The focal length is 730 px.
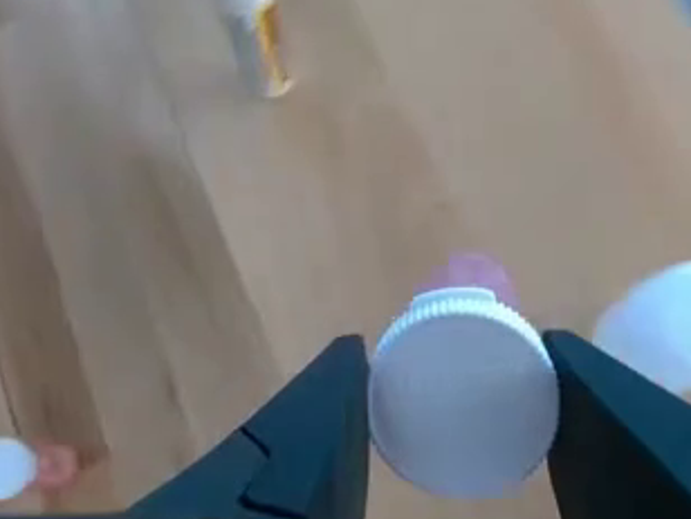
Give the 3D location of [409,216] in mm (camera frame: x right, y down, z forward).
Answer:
(24, -15, 262)

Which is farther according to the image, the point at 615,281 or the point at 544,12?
the point at 544,12

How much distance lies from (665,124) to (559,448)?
0.215 meters

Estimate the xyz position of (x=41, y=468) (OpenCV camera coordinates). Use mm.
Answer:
(-158, 109, 393)

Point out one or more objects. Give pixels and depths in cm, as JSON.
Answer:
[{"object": "pink bottle", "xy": [461, 392], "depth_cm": 9.3}]

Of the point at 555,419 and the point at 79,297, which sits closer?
the point at 555,419

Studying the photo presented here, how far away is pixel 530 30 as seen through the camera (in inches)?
11.04

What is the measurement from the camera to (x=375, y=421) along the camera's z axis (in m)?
0.096

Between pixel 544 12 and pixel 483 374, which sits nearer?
pixel 483 374

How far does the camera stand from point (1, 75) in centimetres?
45.4

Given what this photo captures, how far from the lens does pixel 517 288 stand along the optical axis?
25.5 cm

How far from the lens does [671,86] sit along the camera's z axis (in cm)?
27.3

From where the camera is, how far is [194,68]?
0.280 m

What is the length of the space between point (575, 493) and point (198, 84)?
0.753 ft

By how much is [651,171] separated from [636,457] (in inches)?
8.64

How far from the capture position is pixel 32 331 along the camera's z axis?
41.2 centimetres

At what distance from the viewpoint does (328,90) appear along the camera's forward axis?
276 mm

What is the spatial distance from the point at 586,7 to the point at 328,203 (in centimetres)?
13.1
